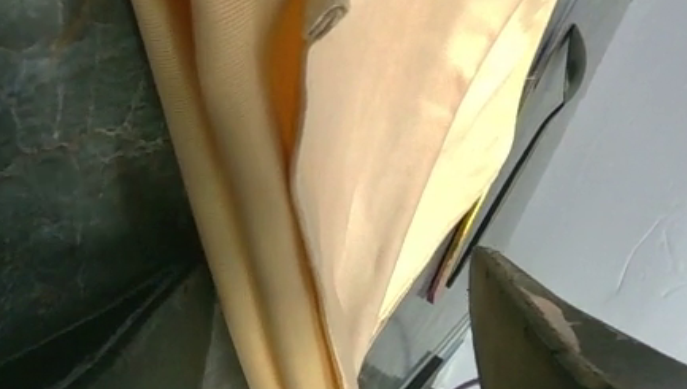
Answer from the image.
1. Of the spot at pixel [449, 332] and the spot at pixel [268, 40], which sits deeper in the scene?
The spot at pixel [449, 332].
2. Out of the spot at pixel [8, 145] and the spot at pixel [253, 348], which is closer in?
The spot at pixel [8, 145].
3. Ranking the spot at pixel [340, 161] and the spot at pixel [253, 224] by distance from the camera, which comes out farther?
The spot at pixel [340, 161].
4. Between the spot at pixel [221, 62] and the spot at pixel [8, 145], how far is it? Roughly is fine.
3 cm.
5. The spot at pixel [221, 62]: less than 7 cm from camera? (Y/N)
N.
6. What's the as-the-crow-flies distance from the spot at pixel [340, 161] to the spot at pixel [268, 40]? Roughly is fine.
6 cm.
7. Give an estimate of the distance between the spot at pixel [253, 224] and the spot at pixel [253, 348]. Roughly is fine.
4 cm.
